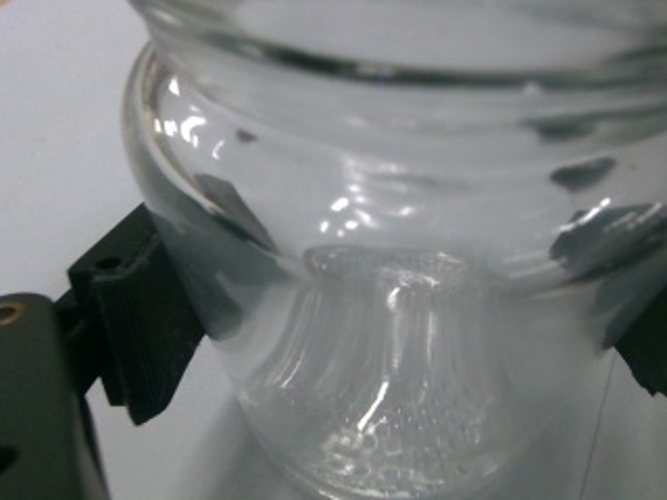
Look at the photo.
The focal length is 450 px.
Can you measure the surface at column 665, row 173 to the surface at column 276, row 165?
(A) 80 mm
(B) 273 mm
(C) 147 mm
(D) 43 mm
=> C
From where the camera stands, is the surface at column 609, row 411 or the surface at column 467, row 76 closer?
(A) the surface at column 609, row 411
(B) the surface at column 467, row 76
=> A
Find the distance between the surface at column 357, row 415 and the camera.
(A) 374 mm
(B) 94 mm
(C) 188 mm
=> B
